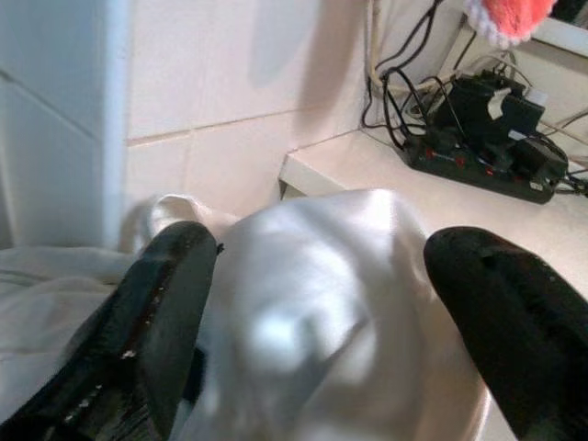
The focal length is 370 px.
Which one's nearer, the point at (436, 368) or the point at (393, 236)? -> the point at (436, 368)
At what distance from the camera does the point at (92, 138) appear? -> 8.8 inches
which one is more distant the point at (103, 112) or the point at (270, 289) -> the point at (103, 112)
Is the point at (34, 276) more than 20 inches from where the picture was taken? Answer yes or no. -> no
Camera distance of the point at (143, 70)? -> 8.2 inches
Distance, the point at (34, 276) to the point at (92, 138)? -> 3.5 inches
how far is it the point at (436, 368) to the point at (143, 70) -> 8.1 inches
